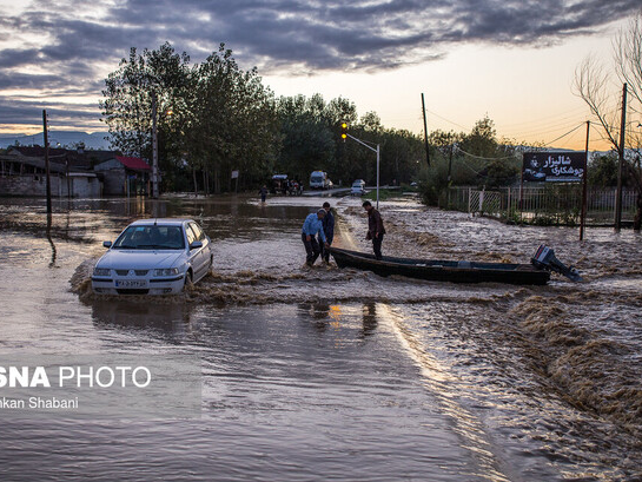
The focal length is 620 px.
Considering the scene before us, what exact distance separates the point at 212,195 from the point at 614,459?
68.6 m

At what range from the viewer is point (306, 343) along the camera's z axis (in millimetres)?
8754

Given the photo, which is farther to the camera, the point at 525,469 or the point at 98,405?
the point at 98,405

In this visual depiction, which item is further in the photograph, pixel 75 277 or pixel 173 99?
pixel 173 99

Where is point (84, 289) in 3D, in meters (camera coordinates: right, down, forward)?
(-4.70, 0.96, 12.18)

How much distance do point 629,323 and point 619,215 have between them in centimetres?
2180

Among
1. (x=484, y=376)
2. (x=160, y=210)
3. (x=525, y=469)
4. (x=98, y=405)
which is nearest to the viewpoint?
(x=525, y=469)

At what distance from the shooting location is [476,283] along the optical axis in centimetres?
1419

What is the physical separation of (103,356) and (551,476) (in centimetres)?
534

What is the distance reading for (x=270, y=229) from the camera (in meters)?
27.9

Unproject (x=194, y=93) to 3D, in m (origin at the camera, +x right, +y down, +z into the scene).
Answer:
(-13.80, -16.12, 67.29)

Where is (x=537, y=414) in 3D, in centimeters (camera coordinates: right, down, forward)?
(218, 175, 622)

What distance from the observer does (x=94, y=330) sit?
907cm

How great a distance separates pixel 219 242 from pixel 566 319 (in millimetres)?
14108

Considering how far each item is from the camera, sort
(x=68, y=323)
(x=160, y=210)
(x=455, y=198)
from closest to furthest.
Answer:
(x=68, y=323) < (x=160, y=210) < (x=455, y=198)

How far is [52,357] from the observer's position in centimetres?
752

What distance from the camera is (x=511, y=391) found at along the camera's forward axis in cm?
688

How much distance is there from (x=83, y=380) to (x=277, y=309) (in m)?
4.97

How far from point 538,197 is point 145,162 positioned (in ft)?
179

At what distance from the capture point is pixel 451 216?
40.1 meters

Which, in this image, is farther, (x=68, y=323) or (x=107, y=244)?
(x=107, y=244)

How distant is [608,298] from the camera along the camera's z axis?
13035mm

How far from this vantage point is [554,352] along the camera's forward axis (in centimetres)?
885
